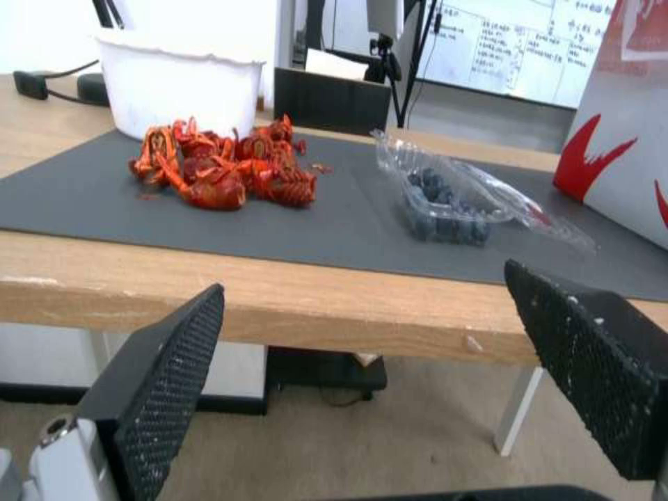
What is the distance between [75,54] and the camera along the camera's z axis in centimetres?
75.2

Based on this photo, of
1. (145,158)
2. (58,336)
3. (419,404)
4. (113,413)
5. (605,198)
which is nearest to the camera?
(113,413)

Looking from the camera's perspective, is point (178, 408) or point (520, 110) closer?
point (178, 408)

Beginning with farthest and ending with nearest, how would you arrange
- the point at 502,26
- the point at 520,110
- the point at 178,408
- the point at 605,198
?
the point at 520,110 → the point at 502,26 → the point at 605,198 → the point at 178,408

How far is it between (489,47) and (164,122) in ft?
8.95

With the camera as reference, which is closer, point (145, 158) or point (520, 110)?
point (145, 158)

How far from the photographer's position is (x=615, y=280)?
1.013 ft

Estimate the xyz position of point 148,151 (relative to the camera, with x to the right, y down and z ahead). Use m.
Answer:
(-0.194, -0.081, 0.358)

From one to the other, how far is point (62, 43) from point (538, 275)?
3.218 feet

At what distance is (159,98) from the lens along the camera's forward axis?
1.339 feet

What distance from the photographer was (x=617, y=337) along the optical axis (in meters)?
0.07

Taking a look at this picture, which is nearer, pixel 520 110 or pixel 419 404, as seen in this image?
pixel 419 404

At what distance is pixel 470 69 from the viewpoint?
2.58 metres

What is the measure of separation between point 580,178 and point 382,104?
0.35 metres

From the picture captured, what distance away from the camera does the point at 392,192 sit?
418 millimetres

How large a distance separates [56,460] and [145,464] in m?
0.02

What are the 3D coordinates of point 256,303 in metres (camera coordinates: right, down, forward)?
(-0.047, 0.024, 0.212)

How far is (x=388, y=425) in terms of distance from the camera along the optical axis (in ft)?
3.81

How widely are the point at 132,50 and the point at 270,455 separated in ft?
2.96

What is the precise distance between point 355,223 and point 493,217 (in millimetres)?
126

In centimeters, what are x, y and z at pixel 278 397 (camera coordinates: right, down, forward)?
(-18.7, 37.9, 118.7)

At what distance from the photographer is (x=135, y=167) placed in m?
0.32

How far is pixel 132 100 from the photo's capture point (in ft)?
1.36
